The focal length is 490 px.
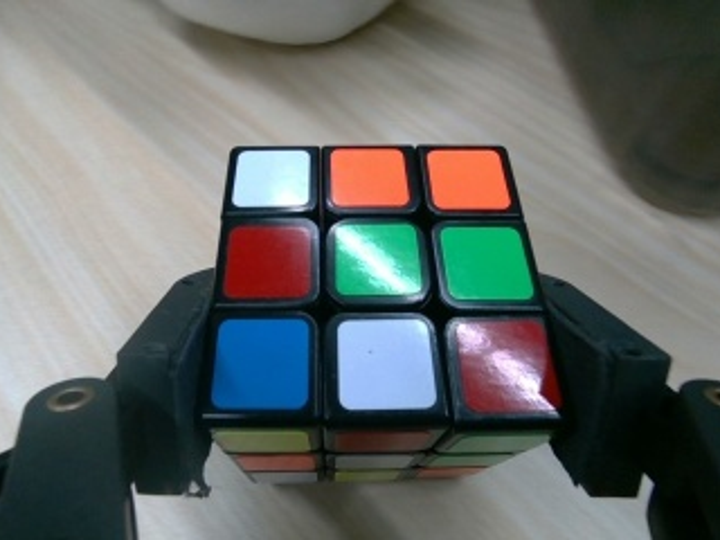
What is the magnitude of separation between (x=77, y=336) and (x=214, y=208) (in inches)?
2.38

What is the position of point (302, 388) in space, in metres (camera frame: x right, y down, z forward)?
(-0.008, 0.016, 0.067)

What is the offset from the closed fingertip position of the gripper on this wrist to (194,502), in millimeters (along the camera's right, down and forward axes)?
(-43, 53, 10)

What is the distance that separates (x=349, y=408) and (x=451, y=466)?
0.04 meters

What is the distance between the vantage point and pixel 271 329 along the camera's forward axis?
7.1 cm

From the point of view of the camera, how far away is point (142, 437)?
0.06 metres

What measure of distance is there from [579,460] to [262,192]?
6.3 cm

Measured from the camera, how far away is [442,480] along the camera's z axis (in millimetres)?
127

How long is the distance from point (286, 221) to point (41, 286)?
118mm

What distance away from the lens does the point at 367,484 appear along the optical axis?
0.13 metres

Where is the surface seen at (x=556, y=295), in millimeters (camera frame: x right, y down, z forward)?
(32, 4, 82)

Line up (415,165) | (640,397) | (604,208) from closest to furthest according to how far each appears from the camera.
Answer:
1. (640,397)
2. (415,165)
3. (604,208)

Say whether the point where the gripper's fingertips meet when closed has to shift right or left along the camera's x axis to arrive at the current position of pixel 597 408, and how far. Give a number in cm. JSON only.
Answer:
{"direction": "right", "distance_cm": 3.0}

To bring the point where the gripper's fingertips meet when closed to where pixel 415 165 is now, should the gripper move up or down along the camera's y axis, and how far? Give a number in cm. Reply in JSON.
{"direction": "up", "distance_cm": 2.5}

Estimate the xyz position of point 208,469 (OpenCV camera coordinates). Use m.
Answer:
(-0.040, 0.053, 0.127)

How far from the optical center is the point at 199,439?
67 millimetres

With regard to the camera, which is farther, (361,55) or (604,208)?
(361,55)

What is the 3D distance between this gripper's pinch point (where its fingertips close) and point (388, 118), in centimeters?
10.3

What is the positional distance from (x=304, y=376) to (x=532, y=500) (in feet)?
0.29

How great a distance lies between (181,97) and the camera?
0.646ft

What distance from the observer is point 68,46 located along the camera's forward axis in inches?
8.43

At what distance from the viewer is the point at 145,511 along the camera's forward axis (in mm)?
121

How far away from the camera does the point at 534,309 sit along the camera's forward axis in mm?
76

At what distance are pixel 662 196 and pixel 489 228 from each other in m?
0.12

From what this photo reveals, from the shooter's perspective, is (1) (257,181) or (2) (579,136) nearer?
(1) (257,181)

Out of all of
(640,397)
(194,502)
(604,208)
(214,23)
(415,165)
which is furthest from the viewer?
(214,23)

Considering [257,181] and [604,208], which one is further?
[604,208]
